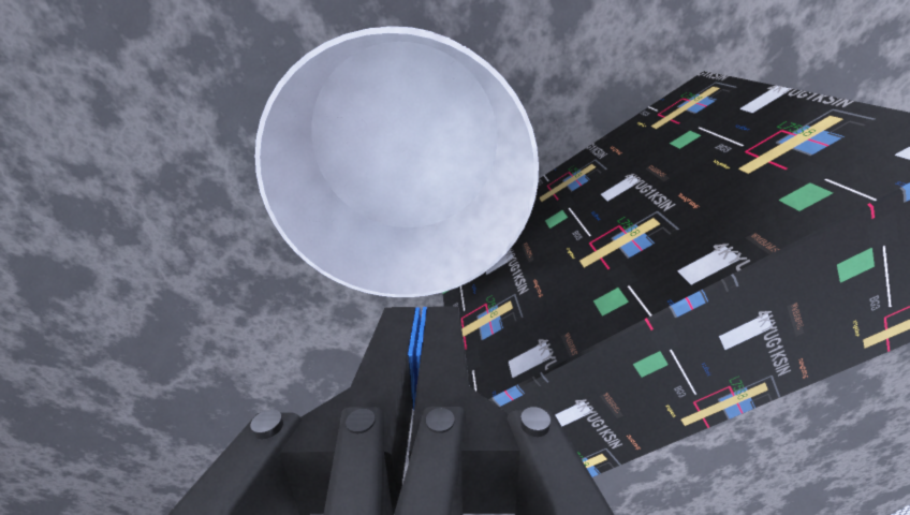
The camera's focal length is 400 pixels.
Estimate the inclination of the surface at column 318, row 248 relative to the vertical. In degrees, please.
1
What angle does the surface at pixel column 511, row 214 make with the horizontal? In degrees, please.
89
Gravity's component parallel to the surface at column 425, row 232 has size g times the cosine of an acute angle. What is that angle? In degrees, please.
13
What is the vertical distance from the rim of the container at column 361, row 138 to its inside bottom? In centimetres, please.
6
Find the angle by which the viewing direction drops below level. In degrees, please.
58
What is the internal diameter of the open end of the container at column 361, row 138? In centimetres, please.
10
